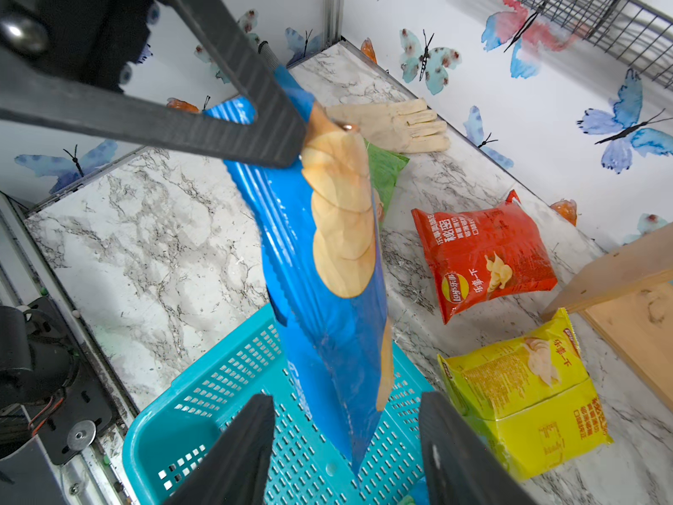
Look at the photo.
Moving forward 15 cm along where it's aimed, does the hand stay short of the red bag at (485, 249)?
(A) Yes (B) No
(A) Yes
The red bag at (485, 249) is on the left or the right of the end effector?
(A) right (B) left
(A) right
How far to the side of the end effector does the teal basket at (173, 432) lie?
(A) 18.1 cm left (B) 18.1 cm right
(A) 18.1 cm left
Figure out whether the yellow bag at (521, 390) lies left or right of the hand.
(A) left (B) right
(B) right
Which way, up or down in the wrist camera picture, should the jaws move so they point straight at the teal basket at (173, 432)?
(A) down (B) up
(A) down
How far in front of the tool tip does the yellow bag at (521, 390) sit along the gripper's pointing direction, ignoring sideways offset?
(A) 17.6 cm (B) 25.8 cm (C) 8.2 cm (D) 12.0 cm
(A) 17.6 cm
